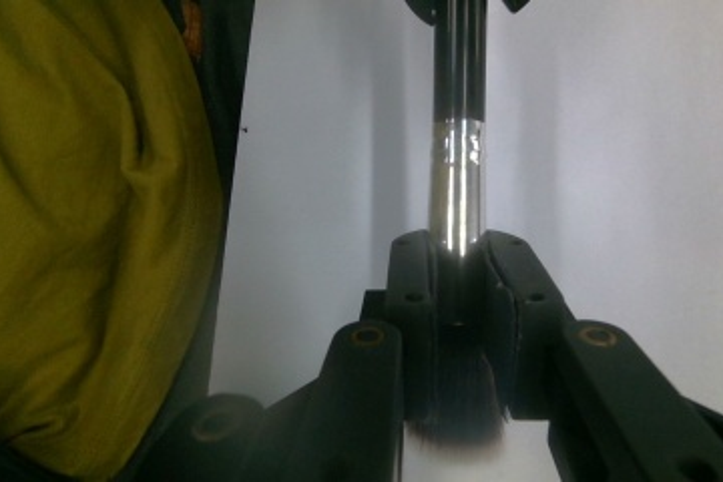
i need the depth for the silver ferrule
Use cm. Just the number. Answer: 9
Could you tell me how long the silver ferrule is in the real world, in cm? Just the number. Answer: 3
